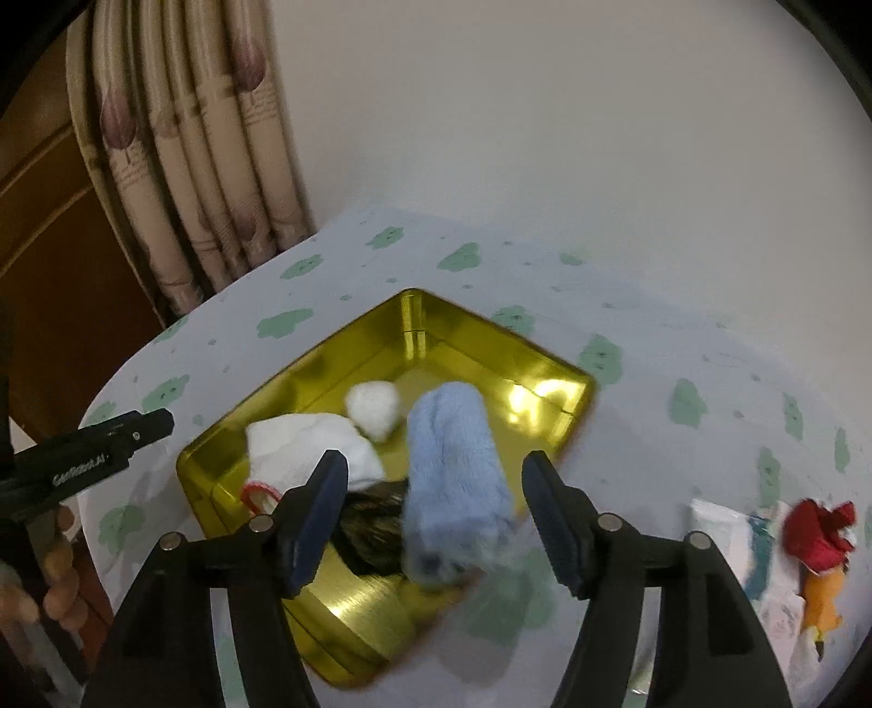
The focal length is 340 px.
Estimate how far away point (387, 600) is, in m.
0.159
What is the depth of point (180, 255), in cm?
52.3
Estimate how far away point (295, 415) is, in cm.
21.5
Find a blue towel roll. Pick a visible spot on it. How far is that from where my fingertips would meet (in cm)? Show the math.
Where the fingertips would meet: pixel (437, 462), depth ≈ 12.9 cm
Blue towel roll: pixel (458, 505), depth ≈ 14.1 cm
Forward = object depth − fingertip depth = 14.1 − 12.9 = 1.2 cm
Right of the fingertips ≈ 1.0 cm
Down from the fingertips ≈ 2.4 cm
Straight-line distance = √(forward² + right² + down²) = √(1.2² + 1.0² + 2.4²) = 2.9 cm
